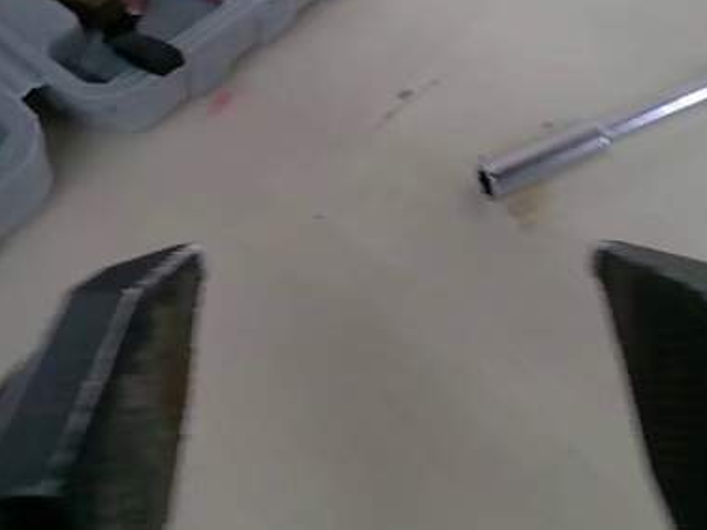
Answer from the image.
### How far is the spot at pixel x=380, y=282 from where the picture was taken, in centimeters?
17.0

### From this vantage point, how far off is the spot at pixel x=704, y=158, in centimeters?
18.9

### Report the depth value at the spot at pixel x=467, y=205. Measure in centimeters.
18.2

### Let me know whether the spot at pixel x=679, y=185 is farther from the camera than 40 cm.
No.

